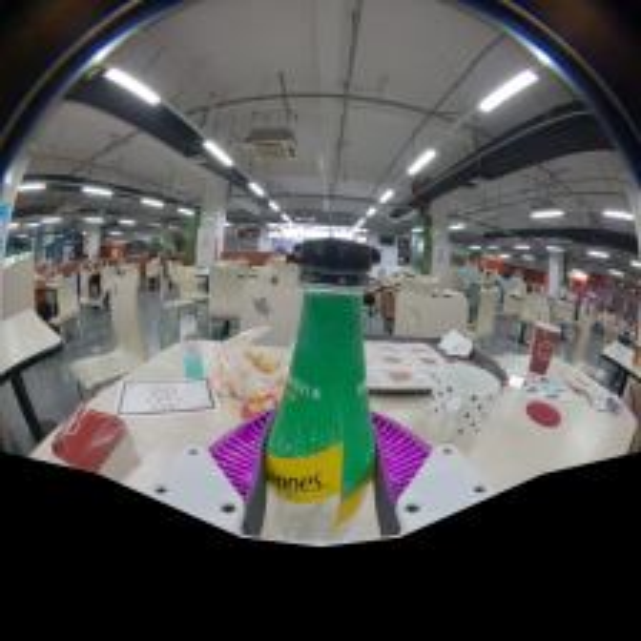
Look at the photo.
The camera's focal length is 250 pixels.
**Question:** If you measured from the camera, would the point at (181, 384) or the point at (227, 190) be closer? Tell me briefly.
**Answer:** I'd say the point at (181, 384).

**Question:** how far is the point at (267, 173) from the point at (267, 327) in real life
Tell me briefly.
**Answer:** Just about 6.93m.

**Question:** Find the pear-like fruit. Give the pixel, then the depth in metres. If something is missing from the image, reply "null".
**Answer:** null

**Question:** Locate a white cup with one point. If something is missing from the image, reply "null".
**Answer:** (467, 399)

